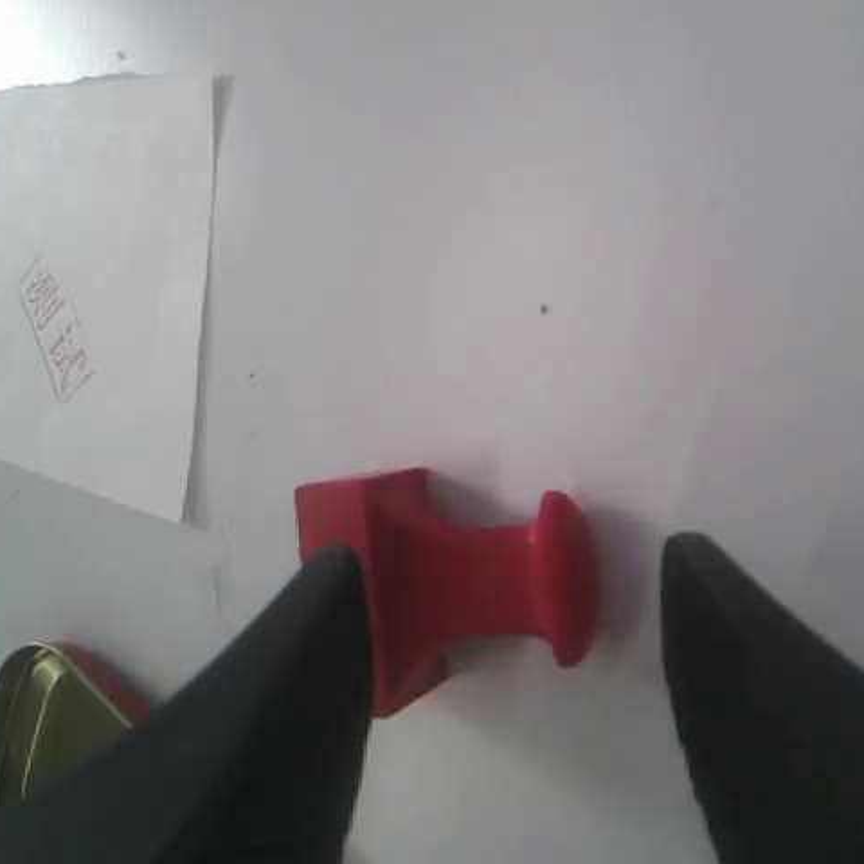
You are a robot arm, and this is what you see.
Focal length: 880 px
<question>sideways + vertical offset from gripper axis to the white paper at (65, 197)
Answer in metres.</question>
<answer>left by 0.111, up by 0.038</answer>
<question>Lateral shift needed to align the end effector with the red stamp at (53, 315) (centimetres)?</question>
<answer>left by 11.5</answer>
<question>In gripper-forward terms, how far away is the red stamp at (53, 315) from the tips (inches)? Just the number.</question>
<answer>5.2</answer>
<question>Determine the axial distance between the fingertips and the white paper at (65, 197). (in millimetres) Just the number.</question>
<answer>140</answer>
